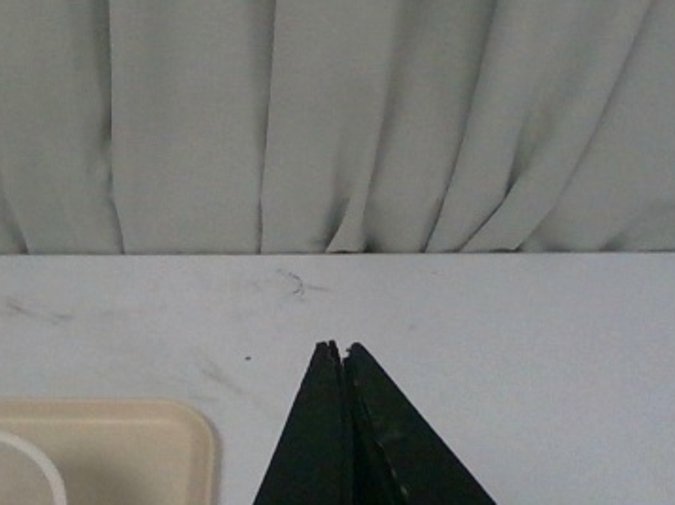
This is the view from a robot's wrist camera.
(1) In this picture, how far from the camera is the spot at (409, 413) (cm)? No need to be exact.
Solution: 9
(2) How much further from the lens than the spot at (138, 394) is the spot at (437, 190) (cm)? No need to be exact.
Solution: 8
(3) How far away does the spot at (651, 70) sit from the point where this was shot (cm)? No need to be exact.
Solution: 47
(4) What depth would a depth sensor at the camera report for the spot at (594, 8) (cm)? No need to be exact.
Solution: 42
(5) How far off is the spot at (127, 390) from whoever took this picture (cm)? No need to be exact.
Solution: 44
